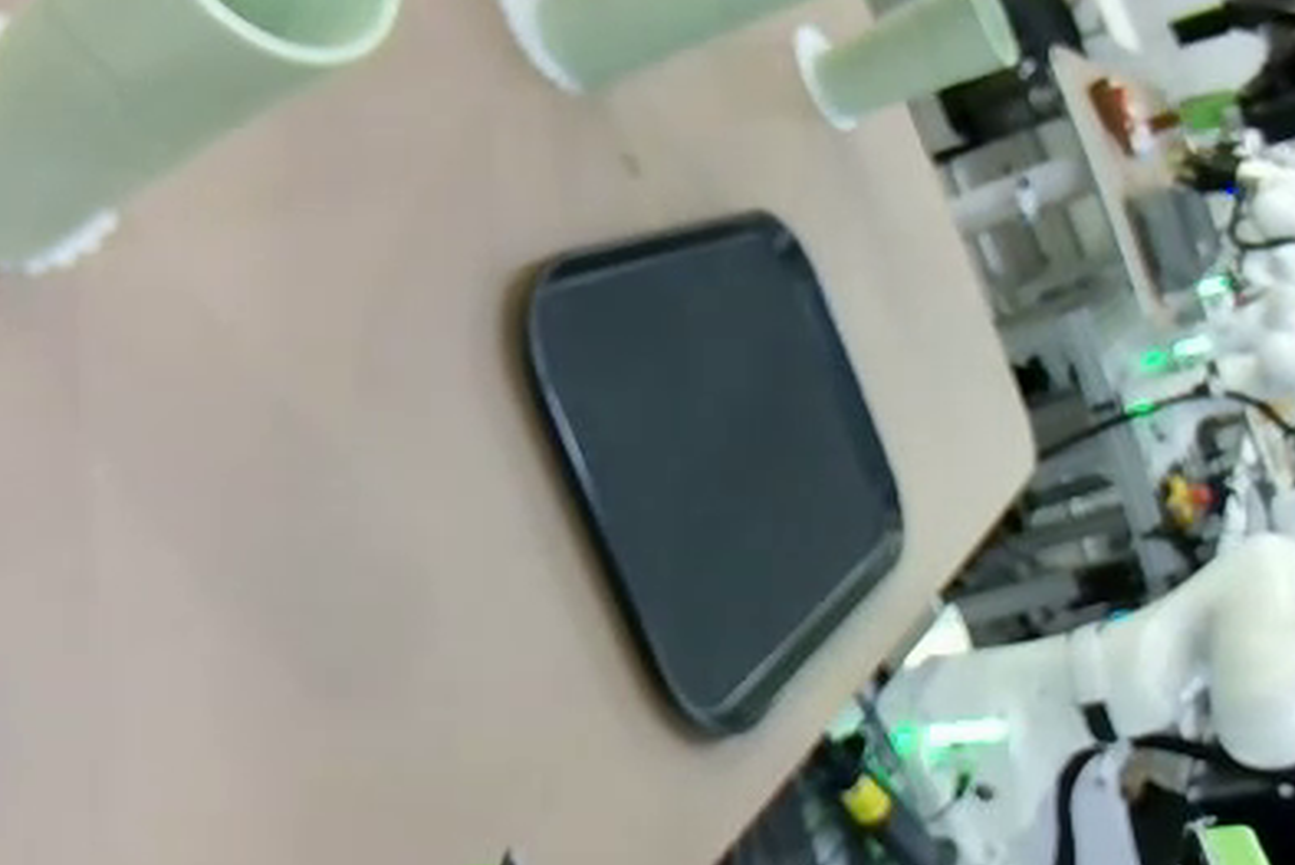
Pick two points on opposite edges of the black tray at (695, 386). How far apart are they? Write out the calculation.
Real span: about 26.0 cm
Edges: (640, 242), (802, 659)
Span in the image = sqrt((802 - 640)^2 + (659 - 242)^2) = 447 px
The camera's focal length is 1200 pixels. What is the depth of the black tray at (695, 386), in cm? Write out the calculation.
Depth = focal length * real span / span in the image = 1200 * 26.0 / 447 = 69.8 cm
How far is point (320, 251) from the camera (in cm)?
46.7
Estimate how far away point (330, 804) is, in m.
0.398
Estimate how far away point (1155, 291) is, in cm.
220.6
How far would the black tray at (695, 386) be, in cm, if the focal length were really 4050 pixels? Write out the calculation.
Depth = focal length * real span / span in the image = 4050 * 26.0 / 447 = 235.6 cm
